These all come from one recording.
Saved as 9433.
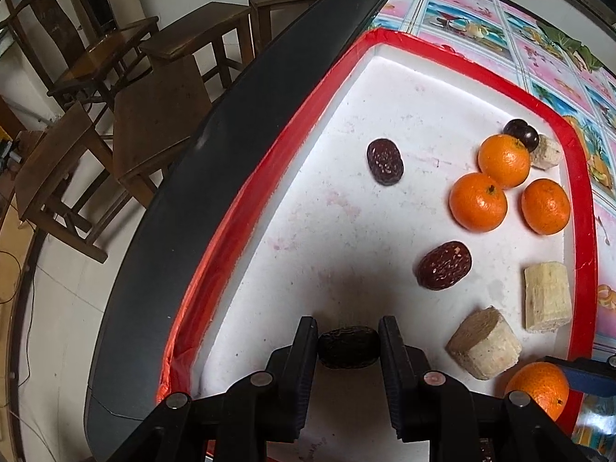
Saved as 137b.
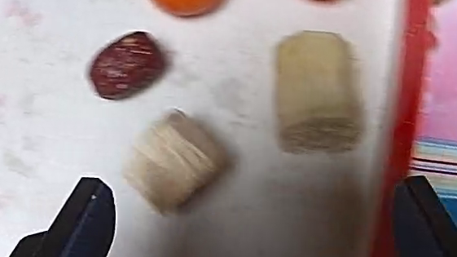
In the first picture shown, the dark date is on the right.
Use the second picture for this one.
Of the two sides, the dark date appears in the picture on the left.
